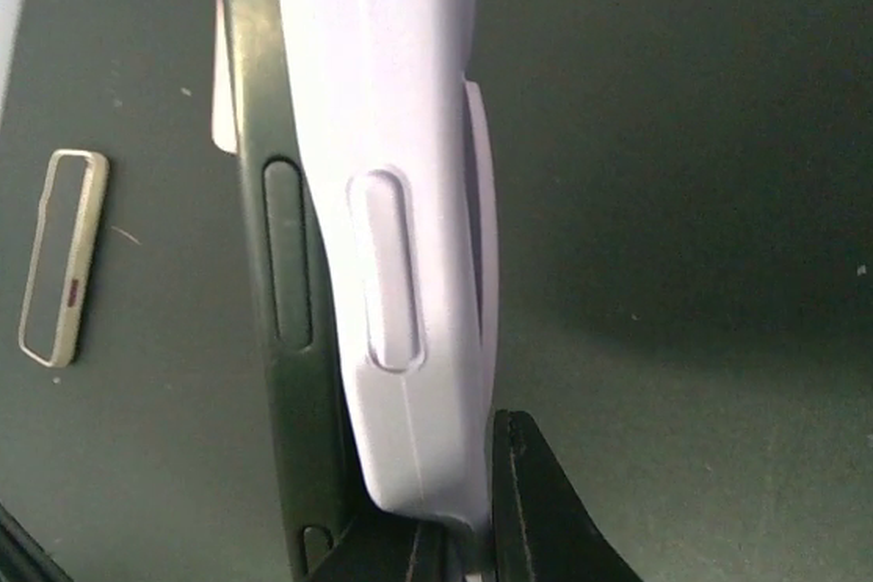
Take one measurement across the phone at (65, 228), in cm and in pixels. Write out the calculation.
Actual size ≈ 15.1 cm
Opposite edges: (41, 363), (80, 150)
Size in pixels = √((80 − 41)² + (363 − 150)²) = 217 px
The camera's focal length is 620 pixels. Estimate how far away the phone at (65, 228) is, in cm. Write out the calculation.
Distance from the camera = focal length × actual size / size in pixels = 620 × 15.1 / 217 = 43.1 cm
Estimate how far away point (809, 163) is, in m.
0.16
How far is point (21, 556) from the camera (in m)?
0.43
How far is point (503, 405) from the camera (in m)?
0.20
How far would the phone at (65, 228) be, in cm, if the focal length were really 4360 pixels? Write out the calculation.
Distance from the camera = focal length × actual size / size in pixels = 4360 × 15.1 / 217 = 303.4 cm
